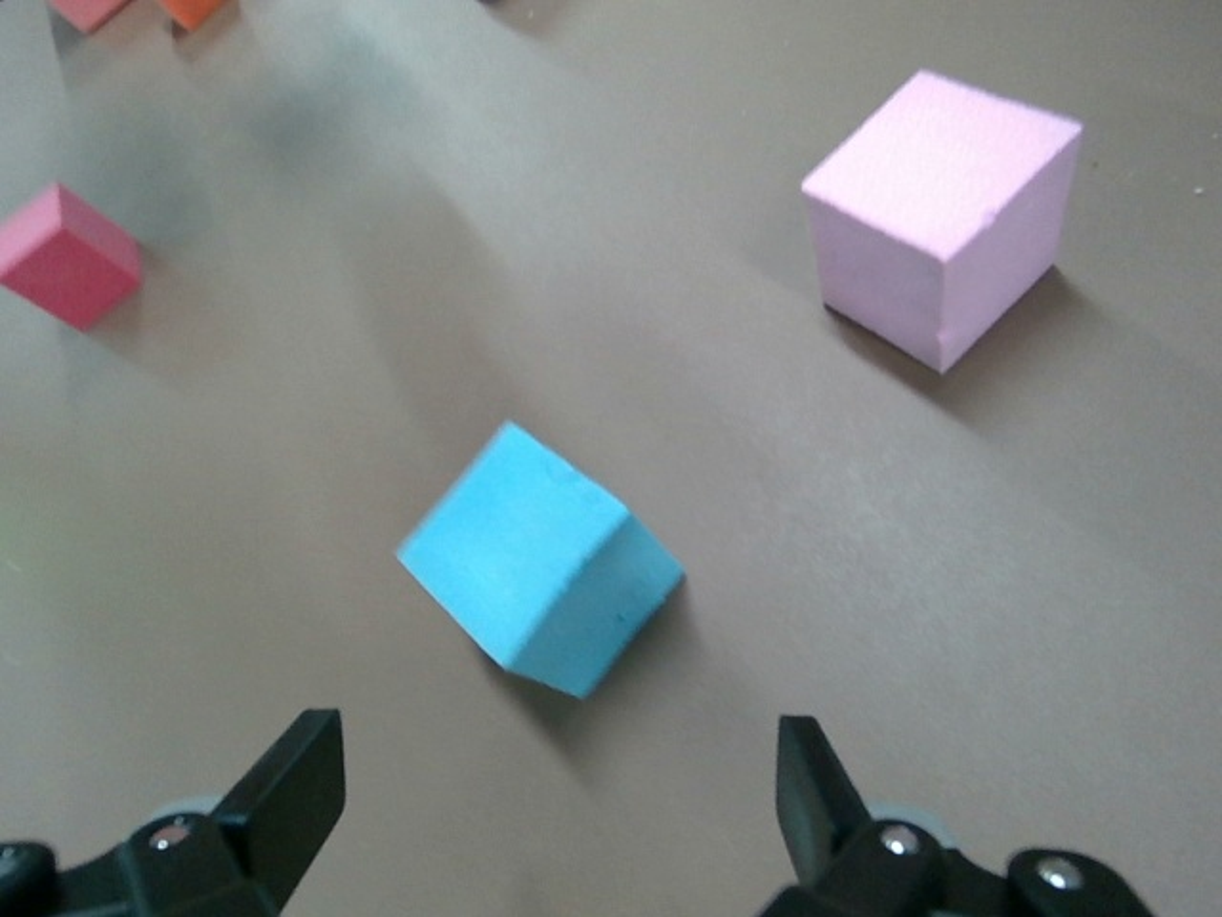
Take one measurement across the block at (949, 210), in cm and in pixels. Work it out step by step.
Actual size ≈ 8.3 cm
Edge pixels: (861, 124), (1028, 288)
Size in the image = √((1028 − 861)² + (288 − 124)²) = 234 px
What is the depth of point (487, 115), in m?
0.45
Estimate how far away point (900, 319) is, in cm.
26.4
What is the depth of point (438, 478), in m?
0.34
